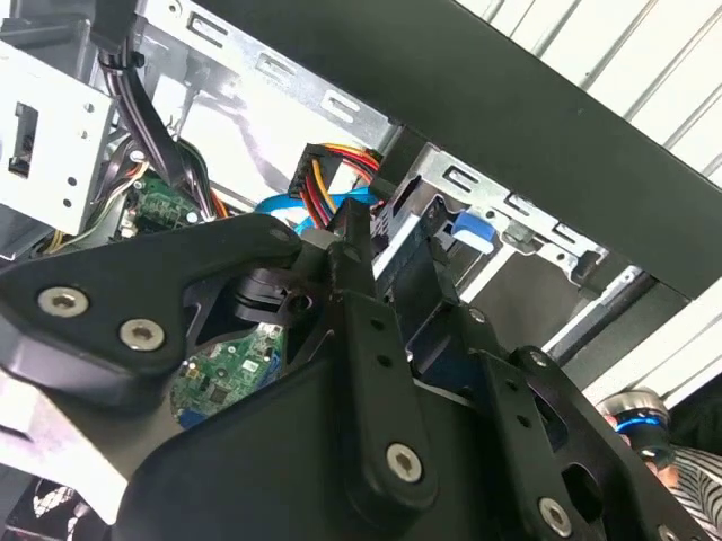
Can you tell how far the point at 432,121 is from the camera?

13.7 cm.

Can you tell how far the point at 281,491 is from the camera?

6.2 cm.

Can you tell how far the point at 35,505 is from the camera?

32.7 cm.

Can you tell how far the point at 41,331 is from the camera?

6.1 cm.

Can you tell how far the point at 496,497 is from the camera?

7.5 cm.

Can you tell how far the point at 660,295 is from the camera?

16.8 cm.

